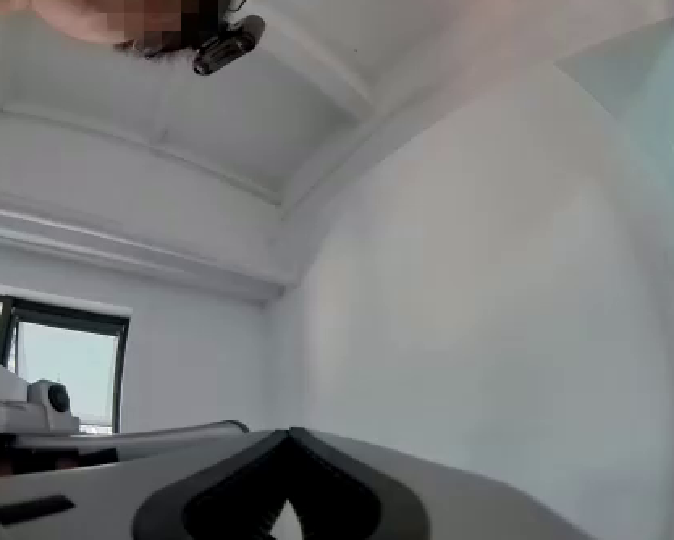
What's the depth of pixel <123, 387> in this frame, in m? 1.039 m
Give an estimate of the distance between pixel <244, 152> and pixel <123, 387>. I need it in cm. 218.9 cm
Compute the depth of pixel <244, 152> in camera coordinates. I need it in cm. 216.0 cm
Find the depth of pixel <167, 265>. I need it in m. 1.284 m
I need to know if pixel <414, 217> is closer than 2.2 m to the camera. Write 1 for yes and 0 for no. 1
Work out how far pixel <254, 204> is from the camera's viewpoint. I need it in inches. 91.4 in
